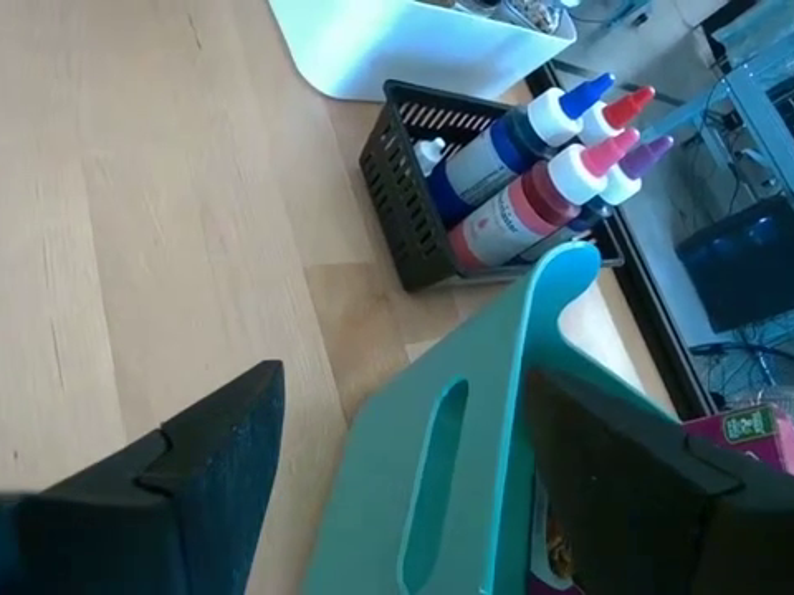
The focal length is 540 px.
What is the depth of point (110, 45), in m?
0.255
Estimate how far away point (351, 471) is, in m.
0.214
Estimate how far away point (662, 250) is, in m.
2.519
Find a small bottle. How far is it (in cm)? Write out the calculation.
Position in the image: (540, 124)
Edges: (503, 115), (536, 161)
Apparent size = √((536 − 503)² + (161 − 115)²) = 57 px
Physical size ≈ 3.1 cm
Distance = focal length × physical size / apparent size = 540 × 3.1 / 57 = 29.4 cm
